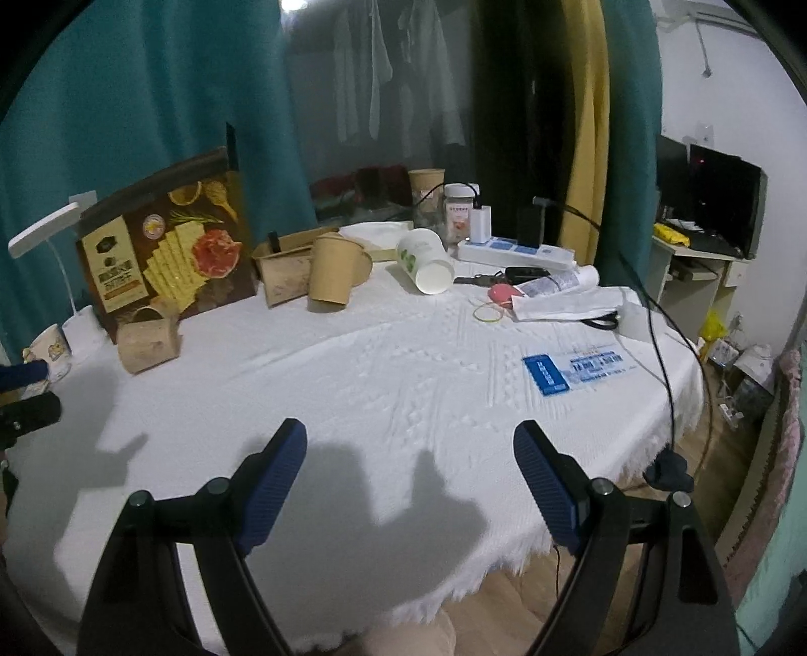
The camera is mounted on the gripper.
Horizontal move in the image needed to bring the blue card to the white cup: left.
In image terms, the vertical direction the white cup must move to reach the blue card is down.
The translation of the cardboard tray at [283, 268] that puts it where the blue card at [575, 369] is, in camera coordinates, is 340 mm to the right, 129 mm down and 140 mm back.
